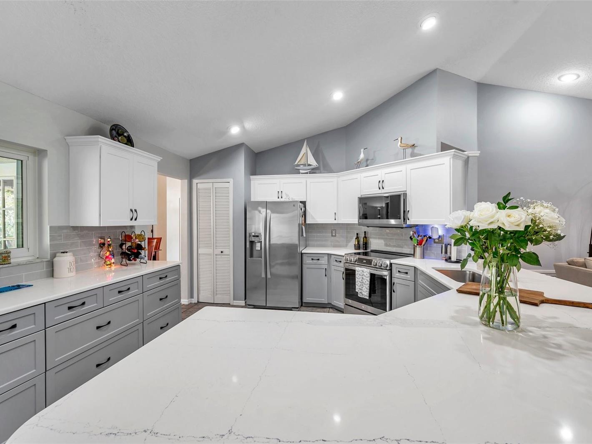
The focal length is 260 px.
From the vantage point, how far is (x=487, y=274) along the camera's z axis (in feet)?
3.63

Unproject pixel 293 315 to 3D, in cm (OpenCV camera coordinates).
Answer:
(-1, 46, 129)

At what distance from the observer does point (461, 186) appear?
305 cm

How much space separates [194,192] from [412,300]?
3.60 metres

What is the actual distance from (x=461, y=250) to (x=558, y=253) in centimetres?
201

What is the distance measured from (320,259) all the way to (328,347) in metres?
3.28

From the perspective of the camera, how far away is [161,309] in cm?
287

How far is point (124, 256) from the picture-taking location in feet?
10.0

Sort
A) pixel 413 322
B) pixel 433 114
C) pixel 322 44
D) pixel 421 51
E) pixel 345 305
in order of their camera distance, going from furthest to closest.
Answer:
1. pixel 345 305
2. pixel 433 114
3. pixel 421 51
4. pixel 322 44
5. pixel 413 322

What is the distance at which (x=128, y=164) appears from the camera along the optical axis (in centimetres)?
276

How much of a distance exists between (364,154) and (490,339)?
3.70 metres

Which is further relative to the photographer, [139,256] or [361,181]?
[361,181]

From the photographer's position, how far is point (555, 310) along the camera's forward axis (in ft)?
4.18

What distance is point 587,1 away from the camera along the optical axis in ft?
7.34

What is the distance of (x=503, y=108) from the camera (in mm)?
3837

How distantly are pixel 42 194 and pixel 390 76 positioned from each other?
3.77 meters

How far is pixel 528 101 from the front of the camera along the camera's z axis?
3854 millimetres

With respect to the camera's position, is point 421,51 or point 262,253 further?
point 262,253

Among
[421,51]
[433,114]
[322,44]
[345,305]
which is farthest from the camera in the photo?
[345,305]

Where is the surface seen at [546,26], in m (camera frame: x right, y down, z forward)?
(2.51, -1.96, 2.61)

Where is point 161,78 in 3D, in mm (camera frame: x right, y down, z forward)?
(-1126, -1210, 2248)

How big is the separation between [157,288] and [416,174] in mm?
3265

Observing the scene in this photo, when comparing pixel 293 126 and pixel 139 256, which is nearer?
pixel 139 256
